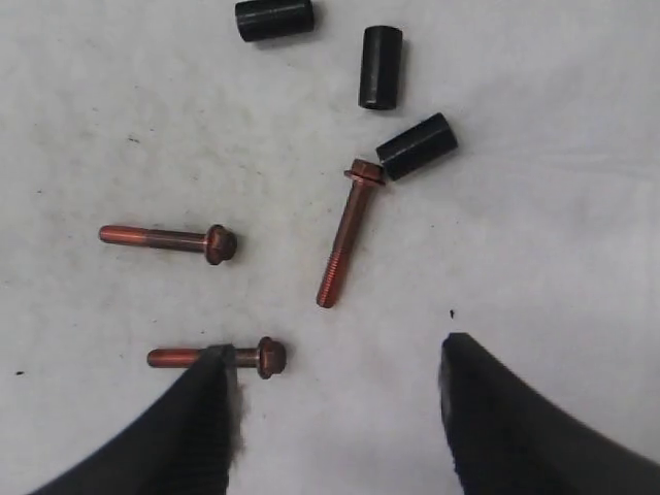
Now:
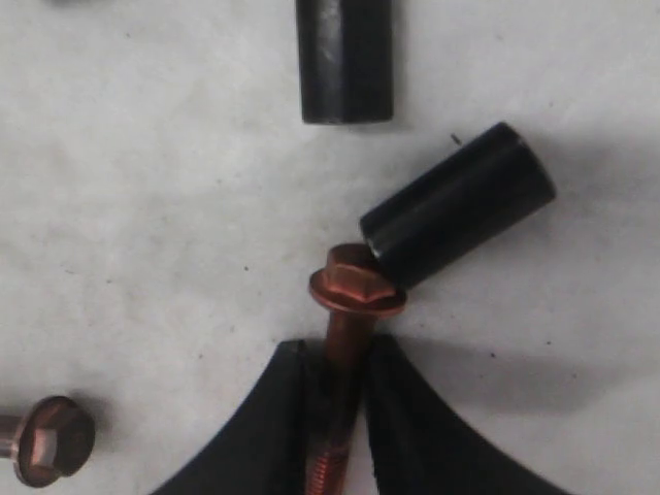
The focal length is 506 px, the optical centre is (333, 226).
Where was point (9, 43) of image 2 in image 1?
[237, 63]
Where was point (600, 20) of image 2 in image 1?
[486, 78]
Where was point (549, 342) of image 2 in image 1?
[459, 223]
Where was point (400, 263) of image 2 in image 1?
[391, 166]
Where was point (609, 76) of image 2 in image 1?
[489, 101]
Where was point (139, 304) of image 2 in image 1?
[269, 187]
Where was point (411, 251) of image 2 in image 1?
[397, 161]
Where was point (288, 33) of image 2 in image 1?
[356, 71]
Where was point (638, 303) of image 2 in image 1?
[500, 206]
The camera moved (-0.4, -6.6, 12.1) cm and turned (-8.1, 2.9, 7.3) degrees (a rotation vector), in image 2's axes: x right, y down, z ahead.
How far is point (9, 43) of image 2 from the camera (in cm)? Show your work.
In image 1: (237, 63)
Lens distortion: small
With the camera's turn undone = (237, 63) rotated by (8.1, -2.9, -7.3) degrees = (178, -6)
Shift in x = 178 − 9 = 169 px
Pixels from centre = 178 − 333 = -155 px
Depth = (focal length × move right − pixels from centre × move ahead) ÷ shift = (506 × (-0.4) − (-155) × 12.1) ÷ 169 = (-202.4 − (-1875.5)) ÷ 169 = 1673.1 ÷ 169 = 9.9 cm
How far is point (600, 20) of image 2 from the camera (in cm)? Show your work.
In image 1: (486, 78)
Lens distortion: small
With the camera's turn undone = (486, 78) rotated by (8.1, -2.9, -7.3) degrees = (441, -19)
Shift in x = 441 − 600 = -159 px
Pixels from centre = 441 − 333 = 108 px
Depth = (focal length × move right − pixels from centre × move ahead) ÷ shift = (506 × (-0.4) − 108 × 12.1) ÷ (-159) = (-202.4 − 1306.8) ÷ (-159) = -1509.2 ÷ (-159) = 9.5 cm
